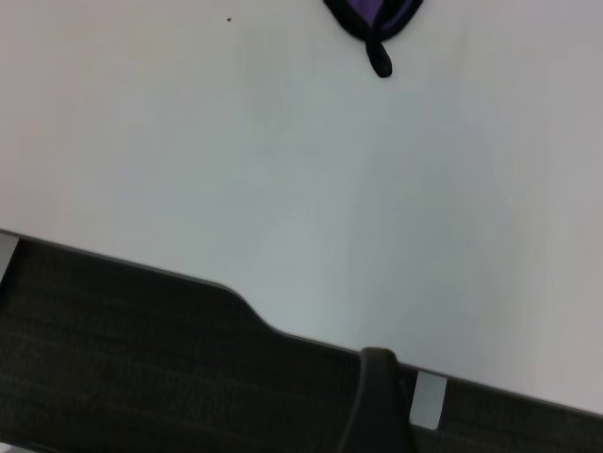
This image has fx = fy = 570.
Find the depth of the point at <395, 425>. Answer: Roughly 3.7 inches from the viewpoint.
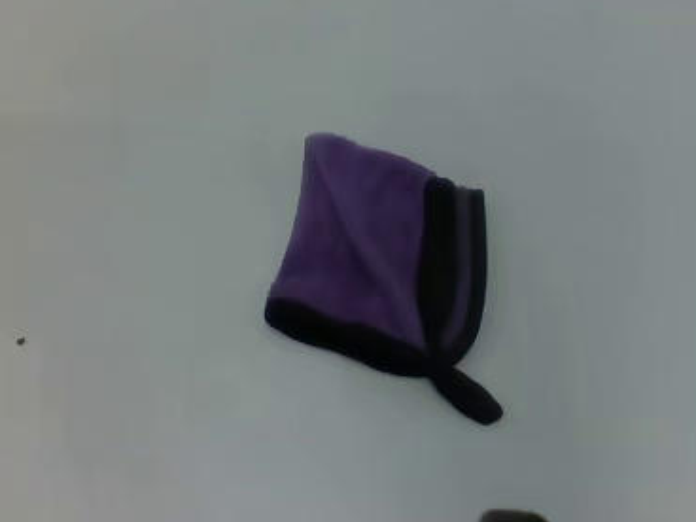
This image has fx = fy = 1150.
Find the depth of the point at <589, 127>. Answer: Roughly 24.6 inches from the viewpoint.
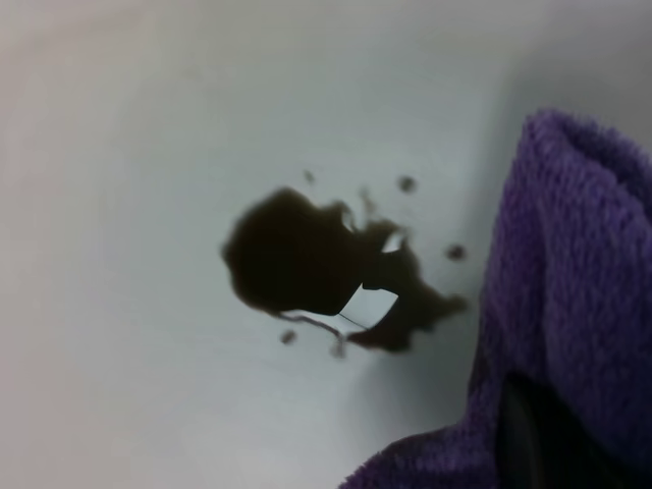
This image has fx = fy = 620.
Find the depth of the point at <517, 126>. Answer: Roughly 6.2 inches from the viewpoint.
